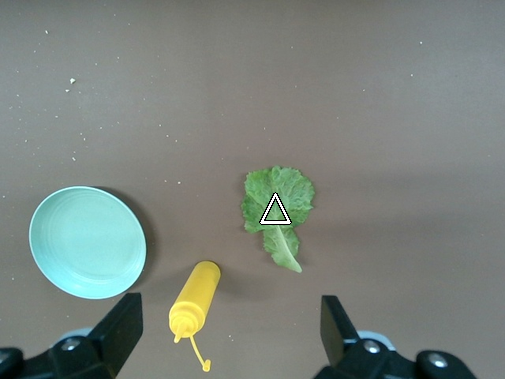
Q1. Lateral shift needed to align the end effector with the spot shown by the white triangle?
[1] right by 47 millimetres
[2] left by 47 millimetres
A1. 1

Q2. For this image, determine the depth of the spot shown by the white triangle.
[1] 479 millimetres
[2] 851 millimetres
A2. 1

